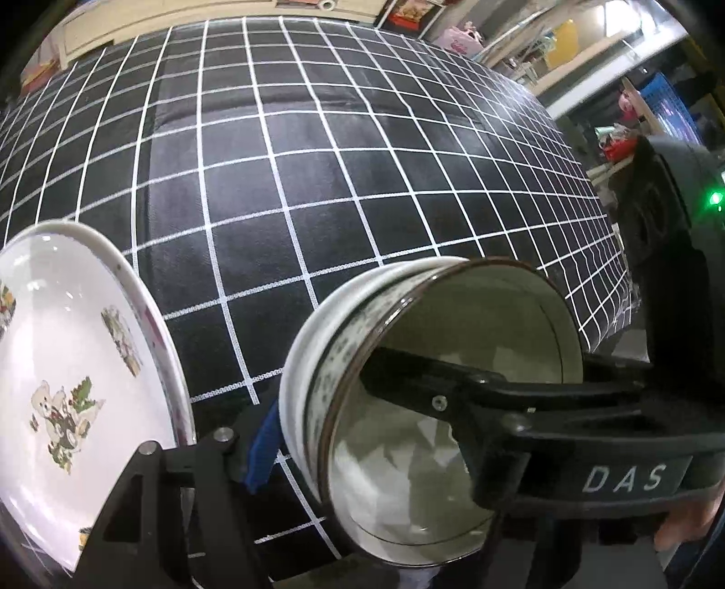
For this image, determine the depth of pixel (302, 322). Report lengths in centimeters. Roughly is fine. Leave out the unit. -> 15
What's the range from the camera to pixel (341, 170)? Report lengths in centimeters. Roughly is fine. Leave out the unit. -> 18
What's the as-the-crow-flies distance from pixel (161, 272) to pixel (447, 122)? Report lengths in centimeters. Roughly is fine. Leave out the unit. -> 30
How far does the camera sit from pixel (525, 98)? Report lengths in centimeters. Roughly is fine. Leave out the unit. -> 44
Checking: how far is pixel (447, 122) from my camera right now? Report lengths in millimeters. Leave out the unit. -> 253
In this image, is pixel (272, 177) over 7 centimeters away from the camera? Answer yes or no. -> Yes.
